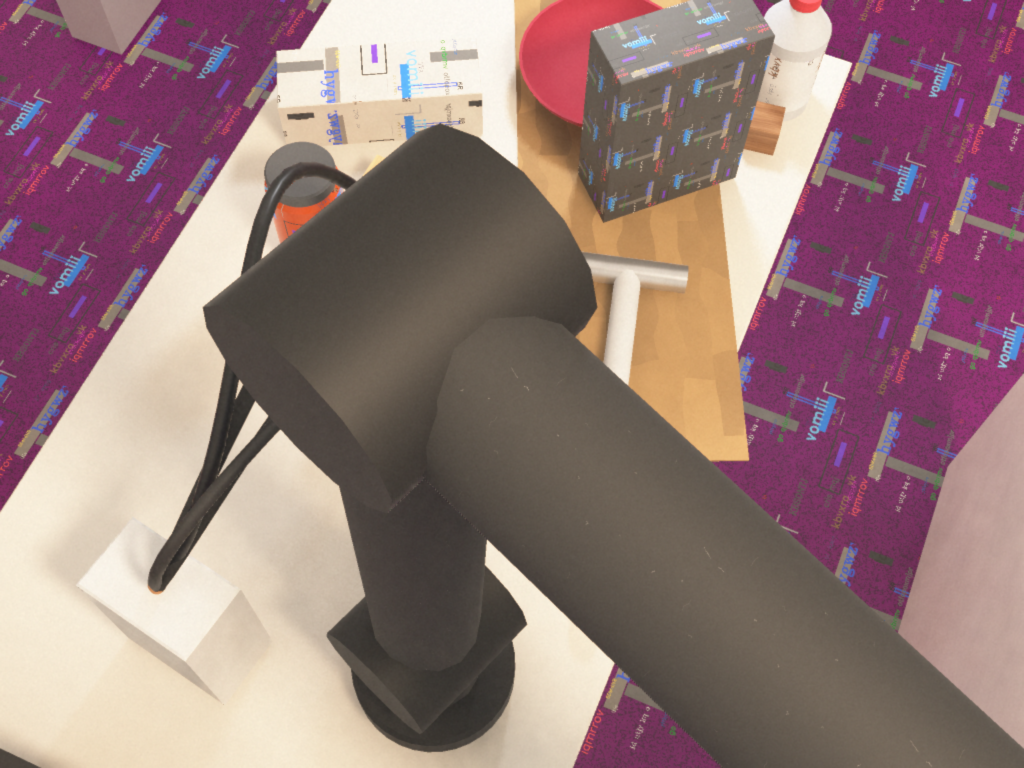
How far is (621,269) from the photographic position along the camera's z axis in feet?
3.938

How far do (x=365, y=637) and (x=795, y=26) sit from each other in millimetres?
707

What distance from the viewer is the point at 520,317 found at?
457 mm

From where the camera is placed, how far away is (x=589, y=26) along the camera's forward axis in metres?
1.344

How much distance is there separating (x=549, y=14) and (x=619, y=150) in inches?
9.85

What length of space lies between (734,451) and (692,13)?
1.265 feet

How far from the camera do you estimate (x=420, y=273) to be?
1.443 feet

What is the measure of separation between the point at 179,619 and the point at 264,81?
62.79 inches

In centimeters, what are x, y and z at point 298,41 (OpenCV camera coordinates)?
(-39.7, -63.6, 237.2)

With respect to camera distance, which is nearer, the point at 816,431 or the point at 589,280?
the point at 589,280

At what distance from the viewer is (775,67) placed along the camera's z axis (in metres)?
1.246

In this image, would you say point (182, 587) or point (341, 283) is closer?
point (341, 283)

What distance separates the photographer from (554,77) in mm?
1325

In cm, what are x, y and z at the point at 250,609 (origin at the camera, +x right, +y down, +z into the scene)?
(-20.0, 17.3, 97.8)

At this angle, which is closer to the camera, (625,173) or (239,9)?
(625,173)

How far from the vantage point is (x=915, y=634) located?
1756 mm

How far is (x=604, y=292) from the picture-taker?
1.218 metres
